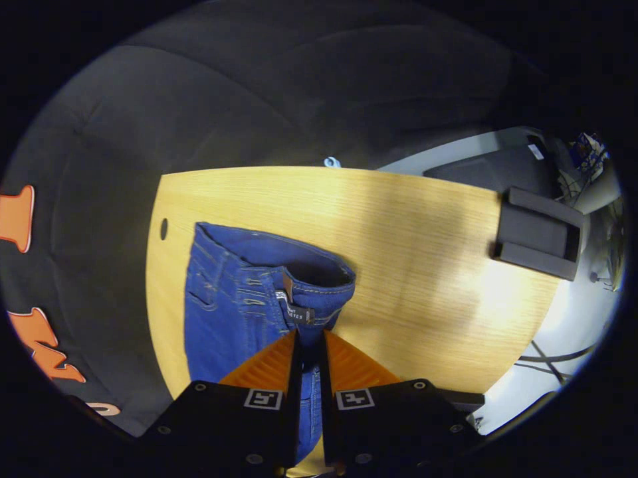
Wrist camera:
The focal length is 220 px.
Which is at a greater distance from the camera, the surface at x=433, y=170 or the surface at x=272, y=206?
Answer: the surface at x=433, y=170
Between the surface at x=454, y=155 and the surface at x=256, y=248, which is further from where the shot was taken?
Answer: the surface at x=454, y=155
So how far is the surface at x=272, y=206 from the surface at x=395, y=268, in centimeters?
Answer: 13.6 cm
